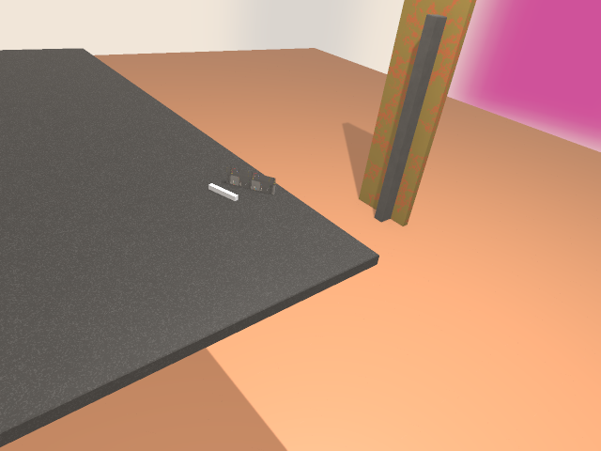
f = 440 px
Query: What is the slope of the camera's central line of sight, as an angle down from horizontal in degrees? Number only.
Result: 32
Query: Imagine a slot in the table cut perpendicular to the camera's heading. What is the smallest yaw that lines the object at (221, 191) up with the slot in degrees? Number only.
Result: 33
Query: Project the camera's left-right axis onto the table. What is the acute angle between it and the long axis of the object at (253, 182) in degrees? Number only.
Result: 15
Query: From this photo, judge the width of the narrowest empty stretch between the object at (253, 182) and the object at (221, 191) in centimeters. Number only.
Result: 5
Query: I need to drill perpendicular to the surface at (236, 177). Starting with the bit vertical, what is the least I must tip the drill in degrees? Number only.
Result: 90
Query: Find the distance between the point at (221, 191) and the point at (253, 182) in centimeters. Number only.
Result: 9
